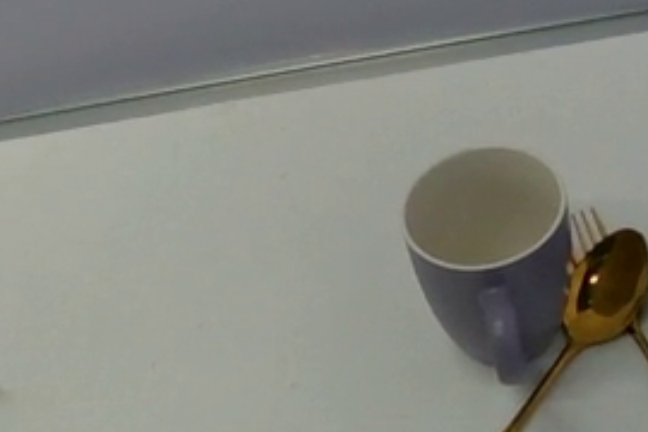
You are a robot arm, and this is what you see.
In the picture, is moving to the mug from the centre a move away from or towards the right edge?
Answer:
Towards.
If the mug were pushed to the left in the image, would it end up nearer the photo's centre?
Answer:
Yes.
